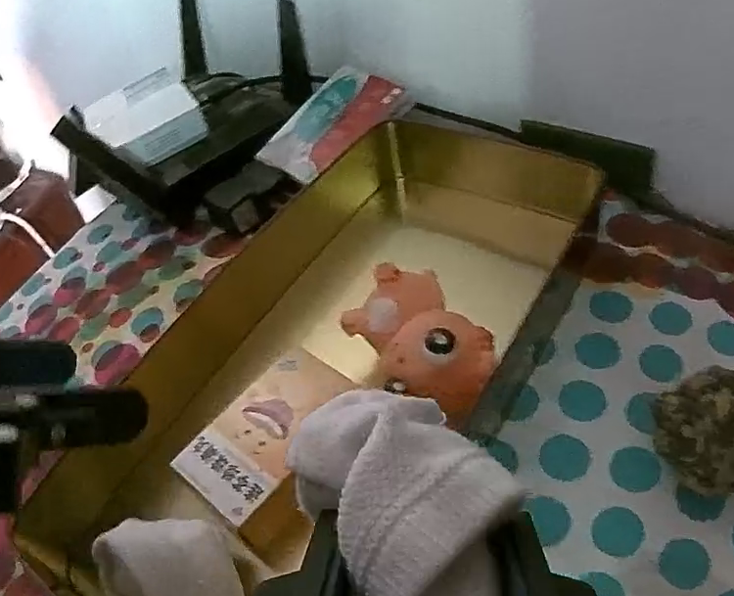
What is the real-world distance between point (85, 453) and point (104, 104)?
352 millimetres

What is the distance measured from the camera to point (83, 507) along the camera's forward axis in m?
0.262

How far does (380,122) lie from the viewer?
381 millimetres

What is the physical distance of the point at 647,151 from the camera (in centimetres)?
36.7

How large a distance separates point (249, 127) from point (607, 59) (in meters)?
0.269

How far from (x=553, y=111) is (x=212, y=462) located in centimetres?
31.8

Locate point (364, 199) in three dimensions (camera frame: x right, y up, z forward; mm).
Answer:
(-2, 66, 400)

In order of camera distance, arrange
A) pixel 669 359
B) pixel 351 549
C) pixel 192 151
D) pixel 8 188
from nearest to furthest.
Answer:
pixel 351 549 → pixel 669 359 → pixel 192 151 → pixel 8 188

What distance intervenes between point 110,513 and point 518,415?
21.3 cm

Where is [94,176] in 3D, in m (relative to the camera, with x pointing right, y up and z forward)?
(-0.236, 0.110, 0.479)

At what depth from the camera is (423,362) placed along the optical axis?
0.251 metres

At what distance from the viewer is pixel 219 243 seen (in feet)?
1.366

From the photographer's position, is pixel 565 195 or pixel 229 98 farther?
pixel 229 98

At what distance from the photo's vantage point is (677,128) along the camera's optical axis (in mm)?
344

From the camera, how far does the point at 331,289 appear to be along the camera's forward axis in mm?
356

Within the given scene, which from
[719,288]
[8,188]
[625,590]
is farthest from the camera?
[8,188]

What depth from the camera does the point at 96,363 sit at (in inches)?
14.15

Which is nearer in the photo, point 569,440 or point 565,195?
point 569,440

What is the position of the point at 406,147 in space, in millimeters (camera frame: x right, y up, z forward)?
(25, 100, 392)

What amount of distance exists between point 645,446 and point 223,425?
19.7cm

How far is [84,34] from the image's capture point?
650 mm

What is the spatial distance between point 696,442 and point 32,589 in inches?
13.03

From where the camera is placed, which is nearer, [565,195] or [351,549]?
[351,549]
